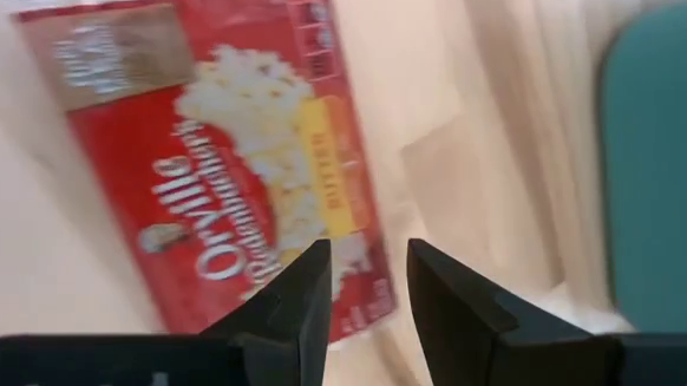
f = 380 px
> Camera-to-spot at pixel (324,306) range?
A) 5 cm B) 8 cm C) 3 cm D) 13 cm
B)
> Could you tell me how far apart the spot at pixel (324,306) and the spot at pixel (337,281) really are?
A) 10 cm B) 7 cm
A)
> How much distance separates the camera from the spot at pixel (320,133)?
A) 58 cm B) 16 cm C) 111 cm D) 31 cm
B)
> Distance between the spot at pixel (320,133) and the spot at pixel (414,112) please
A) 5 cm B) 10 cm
A)
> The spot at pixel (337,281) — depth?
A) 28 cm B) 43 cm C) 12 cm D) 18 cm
D)
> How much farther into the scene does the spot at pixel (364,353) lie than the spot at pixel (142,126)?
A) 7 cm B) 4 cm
A)
